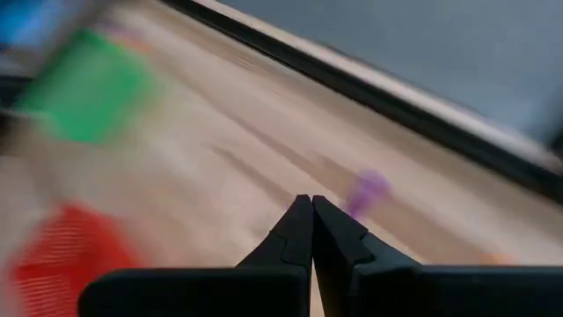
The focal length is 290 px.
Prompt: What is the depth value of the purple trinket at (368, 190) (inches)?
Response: The purple trinket at (368, 190) sits about 11.2 in away.

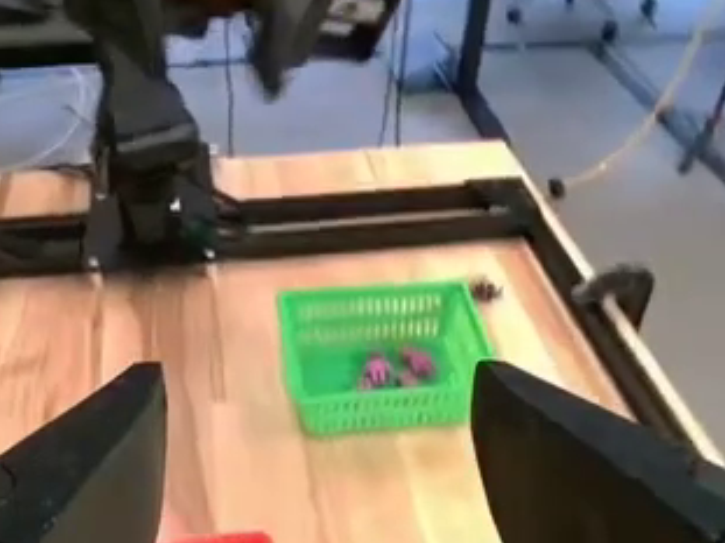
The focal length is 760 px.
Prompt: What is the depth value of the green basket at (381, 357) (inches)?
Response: The green basket at (381, 357) sits about 24.9 in away.

